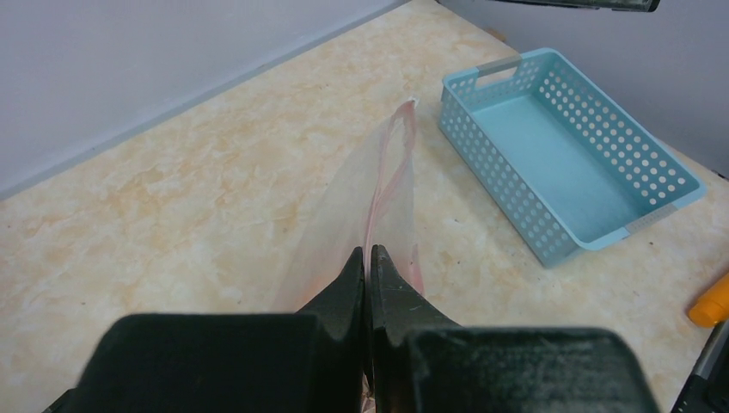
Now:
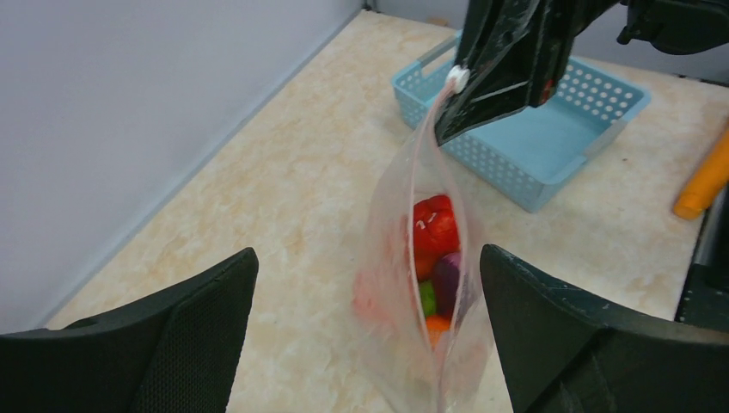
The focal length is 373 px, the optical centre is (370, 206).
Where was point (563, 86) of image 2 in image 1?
[613, 147]
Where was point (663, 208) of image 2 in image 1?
[677, 306]
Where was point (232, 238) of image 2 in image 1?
[217, 191]
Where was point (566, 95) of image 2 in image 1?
[613, 157]
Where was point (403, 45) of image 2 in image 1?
[457, 46]
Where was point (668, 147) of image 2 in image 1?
[695, 244]
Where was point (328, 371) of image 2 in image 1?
hidden
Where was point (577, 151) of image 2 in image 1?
[607, 218]
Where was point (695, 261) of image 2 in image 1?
[696, 372]
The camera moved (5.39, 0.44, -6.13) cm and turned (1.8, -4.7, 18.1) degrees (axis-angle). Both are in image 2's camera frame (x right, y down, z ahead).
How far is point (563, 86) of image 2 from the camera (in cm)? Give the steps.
Match in image 1: (613, 147)
Lens distortion: small
Without the rotation = (613, 147) rotated by (-1.8, 4.7, -18.1) degrees = (626, 75)
Shift in x = 626 − 563 = 63 px
Pixels from centre = 626 − 370 = 256 px
Depth = (focal length × move right − pixels from centre × move ahead) / shift = (373 × 5.39 − 256 × (-6.13)) / 63 = (2010.47 − (-1569.28)) / 63 = 3579.75 / 63 = 56.8 cm
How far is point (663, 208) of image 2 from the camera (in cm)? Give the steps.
Match in image 1: (677, 306)
Lens distortion: small
Without the rotation = (677, 306) rotated by (-1.8, 4.7, -18.1) degrees = (753, 213)
Shift in x = 753 − 663 = 90 px
Pixels from centre = 753 − 370 = 383 px
Depth = (focal length × move right − pixels from centre × move ahead) / shift = (373 × 5.39 − 383 × (-6.13)) / 90 = (2010.47 − (-2347.79)) / 90 = 4358.26 / 90 = 48.4 cm
